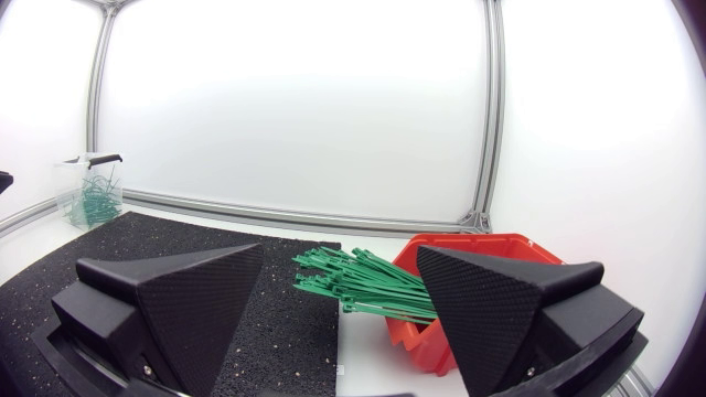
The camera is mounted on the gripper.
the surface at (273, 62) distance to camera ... 562 millimeters
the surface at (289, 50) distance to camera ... 555 millimeters
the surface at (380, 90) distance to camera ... 578 millimeters
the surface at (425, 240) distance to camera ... 312 millimeters
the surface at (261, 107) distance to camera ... 588 millimeters
